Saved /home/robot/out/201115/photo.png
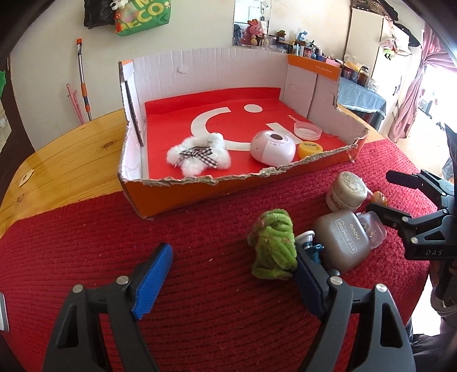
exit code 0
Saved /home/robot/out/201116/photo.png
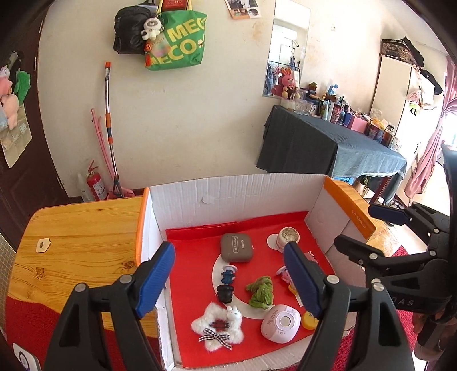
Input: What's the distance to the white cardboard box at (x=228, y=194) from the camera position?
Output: 24.6cm
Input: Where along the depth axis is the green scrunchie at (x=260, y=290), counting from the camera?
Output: 19.0cm
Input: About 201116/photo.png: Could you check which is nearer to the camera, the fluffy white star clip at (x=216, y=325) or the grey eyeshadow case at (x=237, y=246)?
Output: The fluffy white star clip
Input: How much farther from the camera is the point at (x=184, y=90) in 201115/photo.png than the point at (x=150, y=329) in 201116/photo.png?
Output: 7.7cm
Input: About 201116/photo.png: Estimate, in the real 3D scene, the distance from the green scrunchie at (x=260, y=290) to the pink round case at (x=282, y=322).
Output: 5.0cm
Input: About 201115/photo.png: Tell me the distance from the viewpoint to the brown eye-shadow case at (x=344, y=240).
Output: 10.7cm
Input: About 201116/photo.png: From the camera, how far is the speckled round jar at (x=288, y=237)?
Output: 25.5cm
